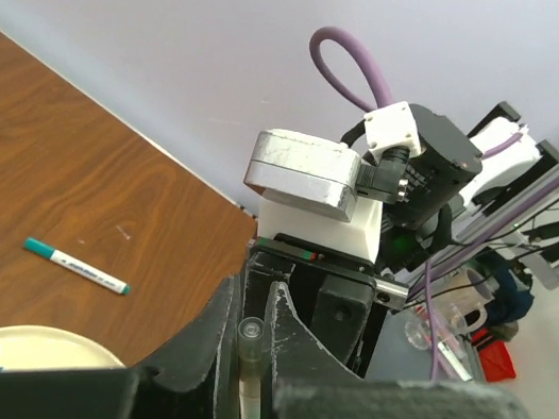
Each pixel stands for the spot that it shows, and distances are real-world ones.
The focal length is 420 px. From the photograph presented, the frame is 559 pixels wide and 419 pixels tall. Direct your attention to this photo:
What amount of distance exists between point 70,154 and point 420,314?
0.758 m

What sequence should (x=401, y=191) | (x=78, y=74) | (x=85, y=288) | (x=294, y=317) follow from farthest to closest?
(x=78, y=74)
(x=85, y=288)
(x=401, y=191)
(x=294, y=317)

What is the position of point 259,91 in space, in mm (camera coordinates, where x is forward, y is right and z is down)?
(729, -34, -205)

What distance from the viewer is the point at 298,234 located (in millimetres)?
197

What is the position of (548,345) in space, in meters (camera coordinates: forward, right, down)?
(2.467, 1.635, 0.822)

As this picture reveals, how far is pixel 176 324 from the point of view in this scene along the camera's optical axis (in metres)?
0.507

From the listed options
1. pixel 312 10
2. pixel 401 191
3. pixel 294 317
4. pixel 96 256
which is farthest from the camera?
pixel 312 10

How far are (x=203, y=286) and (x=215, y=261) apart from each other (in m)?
0.061

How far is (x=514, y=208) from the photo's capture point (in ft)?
2.342

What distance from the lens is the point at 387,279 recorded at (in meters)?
0.190

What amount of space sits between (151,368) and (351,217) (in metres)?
0.119

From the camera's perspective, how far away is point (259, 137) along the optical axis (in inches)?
6.37

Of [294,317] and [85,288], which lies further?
[85,288]

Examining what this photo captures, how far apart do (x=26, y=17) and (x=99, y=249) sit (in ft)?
1.644

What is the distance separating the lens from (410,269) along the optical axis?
31.8 cm

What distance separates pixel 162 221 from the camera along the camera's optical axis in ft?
2.019

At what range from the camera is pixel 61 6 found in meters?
0.713

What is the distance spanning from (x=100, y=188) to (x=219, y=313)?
53.2cm

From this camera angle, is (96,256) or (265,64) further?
(265,64)

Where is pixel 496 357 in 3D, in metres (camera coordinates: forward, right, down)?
(2.600, 1.389, 0.947)

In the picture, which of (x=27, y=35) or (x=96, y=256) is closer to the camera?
(x=96, y=256)

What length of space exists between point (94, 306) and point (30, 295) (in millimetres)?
64

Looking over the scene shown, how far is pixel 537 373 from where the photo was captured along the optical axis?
2.407 meters
